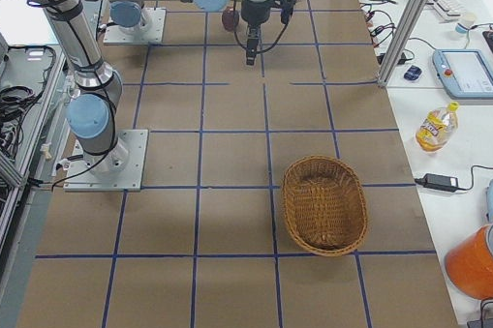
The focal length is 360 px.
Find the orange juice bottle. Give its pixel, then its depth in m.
(438, 125), 1.264 m
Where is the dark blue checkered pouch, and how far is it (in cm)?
(413, 73), 152.3 cm
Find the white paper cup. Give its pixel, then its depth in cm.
(466, 20), 162.7 cm
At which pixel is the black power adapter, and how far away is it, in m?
(446, 183), 1.254 m
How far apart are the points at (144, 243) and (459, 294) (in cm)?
96.5
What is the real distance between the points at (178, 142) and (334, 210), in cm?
58.8
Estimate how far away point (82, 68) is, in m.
1.019
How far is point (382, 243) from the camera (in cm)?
107.9
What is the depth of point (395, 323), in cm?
96.0
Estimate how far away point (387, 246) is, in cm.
107.1
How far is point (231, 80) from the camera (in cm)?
143.0
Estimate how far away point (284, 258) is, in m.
1.056
